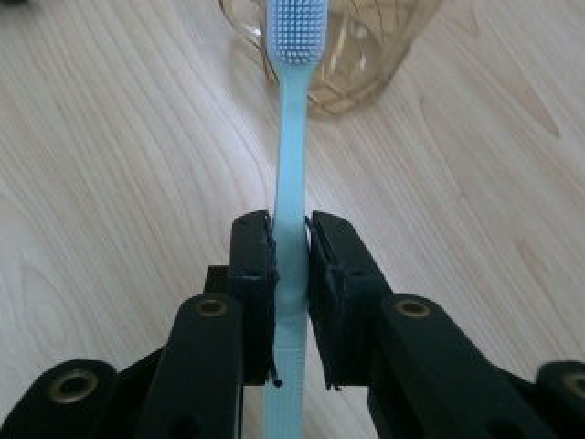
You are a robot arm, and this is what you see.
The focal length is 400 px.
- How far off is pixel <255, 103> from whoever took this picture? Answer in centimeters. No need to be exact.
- The camera is 22 cm from pixel <255, 103>.
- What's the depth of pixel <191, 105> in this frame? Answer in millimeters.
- Looks like 217 mm.
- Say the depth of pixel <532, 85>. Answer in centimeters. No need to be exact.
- Maybe 23 cm.
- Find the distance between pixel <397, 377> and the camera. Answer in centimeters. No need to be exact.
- It's about 6 cm away.
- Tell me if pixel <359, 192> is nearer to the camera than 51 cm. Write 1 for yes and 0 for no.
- 1
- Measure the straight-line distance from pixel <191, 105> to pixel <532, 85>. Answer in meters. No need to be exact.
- My estimate is 0.19 m.
